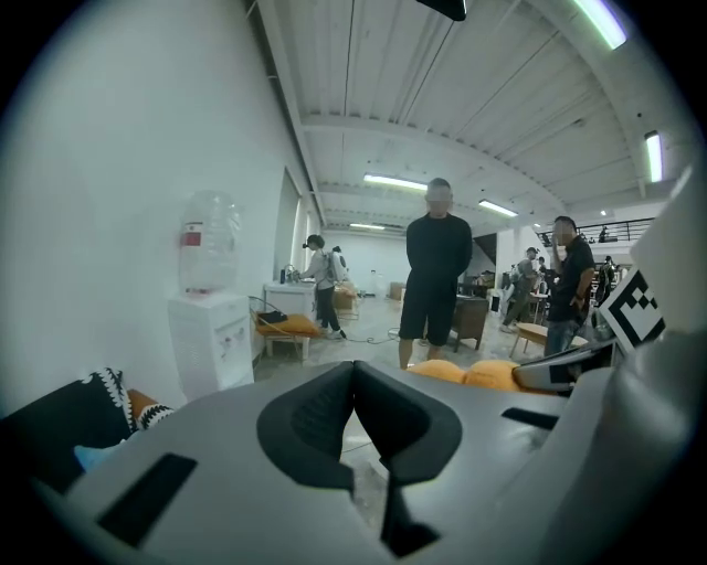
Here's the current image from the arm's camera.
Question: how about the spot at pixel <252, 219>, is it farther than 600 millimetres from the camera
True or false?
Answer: True.

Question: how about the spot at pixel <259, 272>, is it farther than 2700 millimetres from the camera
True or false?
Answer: False.

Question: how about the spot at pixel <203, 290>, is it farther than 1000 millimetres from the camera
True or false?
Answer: False.

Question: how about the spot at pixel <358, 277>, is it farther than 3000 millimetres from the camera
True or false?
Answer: True.

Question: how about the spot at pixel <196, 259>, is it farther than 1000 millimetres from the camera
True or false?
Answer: False.

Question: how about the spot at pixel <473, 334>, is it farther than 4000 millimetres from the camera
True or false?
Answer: False.

